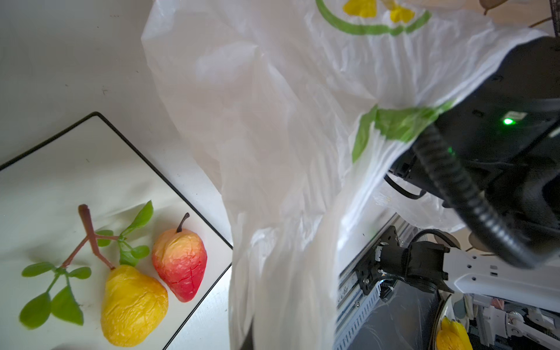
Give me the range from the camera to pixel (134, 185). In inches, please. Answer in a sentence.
The range from the camera to pixel (134, 185) is 8.4 inches.
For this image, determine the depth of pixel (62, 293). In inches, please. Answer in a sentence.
Pixel (62, 293) lies at roughly 5.9 inches from the camera.
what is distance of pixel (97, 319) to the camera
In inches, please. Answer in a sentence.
The distance from the camera to pixel (97, 319) is 7.5 inches.
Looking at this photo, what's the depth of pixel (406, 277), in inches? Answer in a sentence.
Pixel (406, 277) sits 16.1 inches from the camera.
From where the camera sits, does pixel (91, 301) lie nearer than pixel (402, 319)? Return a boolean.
true
